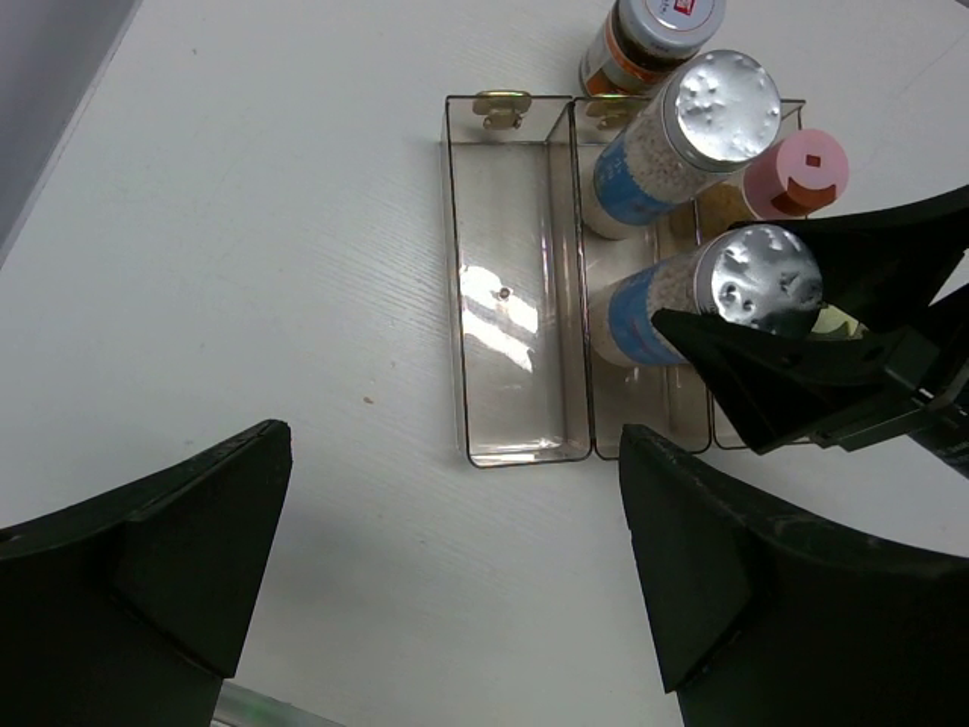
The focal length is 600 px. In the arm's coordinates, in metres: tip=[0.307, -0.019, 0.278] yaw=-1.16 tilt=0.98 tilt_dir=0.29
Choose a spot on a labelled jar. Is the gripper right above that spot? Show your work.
Labelled jar: at (647, 38)
Spot straight below the gripper: (399, 425)
Offset right in the picture ≈ 0.136 m
Offset up in the picture ≈ 0.228 m
Picture right, in the arm's axes = (cos(yaw), sin(yaw)) = (cos(-1.16), sin(-1.16)) = (0.399, -0.917)
Picture up, in the arm's axes = (-sin(yaw), cos(yaw)) = (0.917, 0.399)
Move = offset right × picture right + offset up × picture up = 0.136 × (0.399, -0.917) + 0.228 × (0.917, 0.399) = (0.263, -0.034) m
Target = tip + move = (0.307, -0.019) + (0.263, -0.034) = (0.570, -0.053) m
Length of the move = √(0.263² + (-0.034)²) = 0.265 m
Lined up (within 0.02 m)? 0.265 ≥ 0.02, so no
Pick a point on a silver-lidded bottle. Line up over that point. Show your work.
Silver-lidded bottle: at (754, 279)
Spot straight below the gripper: (399, 425)
Offset right in the picture ≈ 0.149 m
Offset up in the picture ≈ 0.067 m
Picture right, in the arm's axes = (cos(yaw), sin(yaw)) = (cos(-1.16), sin(-1.16)) = (0.399, -0.917)
Picture up, in the arm's axes = (-sin(yaw), cos(yaw)) = (0.917, 0.399)
Move = offset right × picture right + offset up × picture up = 0.149 × (0.399, -0.917) + 0.067 × (0.917, 0.399) = (0.121, -0.110) m
Target = tip + move = (0.307, -0.019) + (0.121, -0.110) = (0.428, -0.129) m
Length of the move = √(0.121² + (-0.110)²) = 0.164 m
Lined up before moving (within 0.02 m)? 0.164 ≥ 0.02, so no
